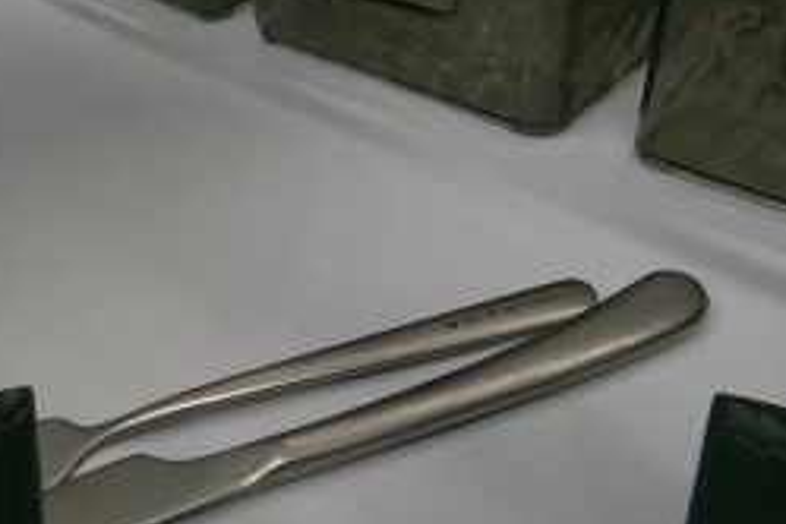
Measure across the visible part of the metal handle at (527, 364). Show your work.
Physical size ≈ 11.3 cm
Edge pixels: (244, 484), (701, 292)
Size in pixels = √((701 - 244)² + (484 - 292)²) = 496 px
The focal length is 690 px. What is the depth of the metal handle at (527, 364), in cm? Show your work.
Distance from the camera = focal length × physical size / size in pixels = 690 × 11.3 / 496 = 15.7 cm
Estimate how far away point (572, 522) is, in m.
0.134
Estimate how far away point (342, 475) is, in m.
0.152
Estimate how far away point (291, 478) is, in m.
0.153
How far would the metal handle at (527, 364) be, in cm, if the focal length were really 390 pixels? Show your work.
Distance from the camera = focal length × physical size / size in pixels = 390 × 11.3 / 496 = 8.9 cm
